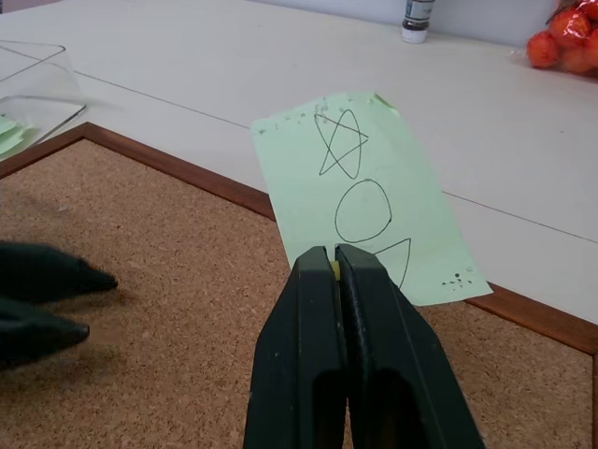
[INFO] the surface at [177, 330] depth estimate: 17.0 centimetres
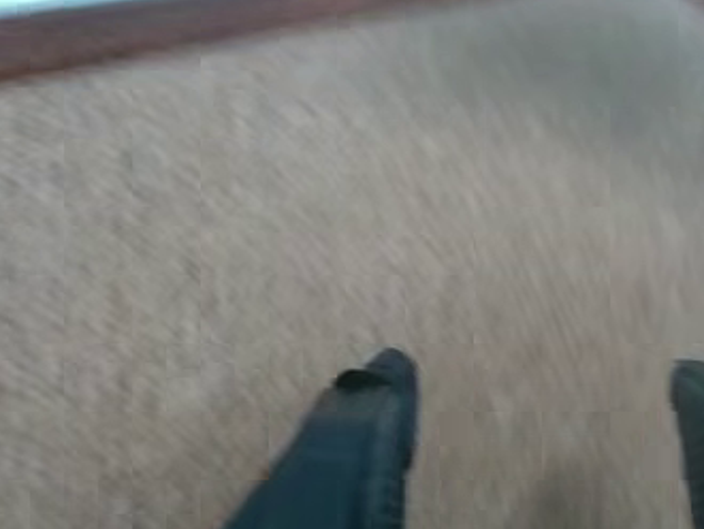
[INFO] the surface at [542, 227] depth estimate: 17.9 centimetres
